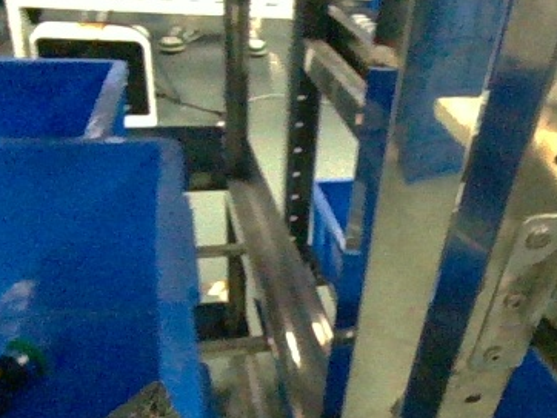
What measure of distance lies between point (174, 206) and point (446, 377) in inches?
9.03

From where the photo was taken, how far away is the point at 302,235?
111.6 cm

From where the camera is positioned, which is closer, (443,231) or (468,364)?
(443,231)

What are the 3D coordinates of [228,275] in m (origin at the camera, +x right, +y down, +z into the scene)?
(-0.092, 0.127, 1.170)

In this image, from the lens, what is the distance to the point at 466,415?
421 millimetres

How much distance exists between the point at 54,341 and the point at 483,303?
0.40 metres

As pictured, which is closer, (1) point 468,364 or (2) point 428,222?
(2) point 428,222

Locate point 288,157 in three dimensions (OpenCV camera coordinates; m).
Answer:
(0.018, -0.085, 1.052)

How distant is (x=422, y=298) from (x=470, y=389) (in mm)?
147

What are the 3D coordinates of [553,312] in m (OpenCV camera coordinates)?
(0.171, 0.064, 0.360)

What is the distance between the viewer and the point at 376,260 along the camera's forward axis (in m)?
0.28

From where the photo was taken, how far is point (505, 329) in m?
0.37

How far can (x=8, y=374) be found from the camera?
508 mm

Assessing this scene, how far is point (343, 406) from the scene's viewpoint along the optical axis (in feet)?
1.12

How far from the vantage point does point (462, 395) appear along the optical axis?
408 mm

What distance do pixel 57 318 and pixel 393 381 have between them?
1.280 feet

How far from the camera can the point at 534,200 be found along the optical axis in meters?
0.32

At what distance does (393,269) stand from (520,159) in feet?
0.30

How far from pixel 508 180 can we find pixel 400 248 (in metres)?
0.08

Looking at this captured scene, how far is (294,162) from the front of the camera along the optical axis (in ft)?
3.46
